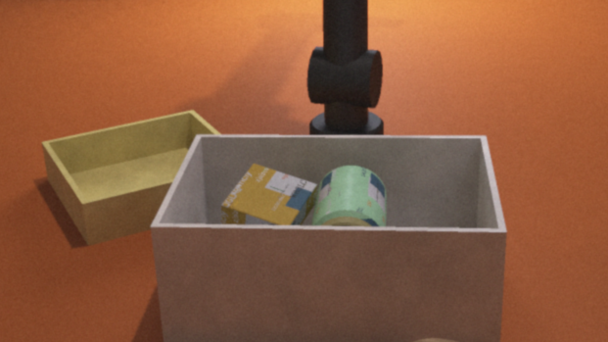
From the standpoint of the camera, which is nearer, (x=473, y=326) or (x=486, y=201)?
(x=473, y=326)

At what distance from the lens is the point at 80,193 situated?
1015 millimetres

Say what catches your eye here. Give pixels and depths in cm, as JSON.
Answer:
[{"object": "box", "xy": [268, 199], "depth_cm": 88.3}, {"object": "bin", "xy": [118, 171], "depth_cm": 117.6}]

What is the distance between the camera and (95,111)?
4.528 feet

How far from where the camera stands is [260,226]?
2.593ft

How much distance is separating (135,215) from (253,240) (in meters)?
0.273

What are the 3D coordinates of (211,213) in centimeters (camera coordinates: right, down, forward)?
(-10.0, 4.6, 100.9)

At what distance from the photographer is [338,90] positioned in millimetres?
1163

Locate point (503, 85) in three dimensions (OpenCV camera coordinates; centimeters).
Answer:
(30.4, -13.0, 141.5)

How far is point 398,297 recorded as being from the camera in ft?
2.639

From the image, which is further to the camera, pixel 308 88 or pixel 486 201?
pixel 308 88

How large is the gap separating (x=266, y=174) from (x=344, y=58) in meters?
0.296

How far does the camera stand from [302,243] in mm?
790

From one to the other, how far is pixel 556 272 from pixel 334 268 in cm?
26.4

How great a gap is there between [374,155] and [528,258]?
189 mm

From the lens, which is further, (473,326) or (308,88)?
(308,88)

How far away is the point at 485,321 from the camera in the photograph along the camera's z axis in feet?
2.647

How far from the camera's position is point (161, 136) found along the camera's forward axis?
121.5 centimetres
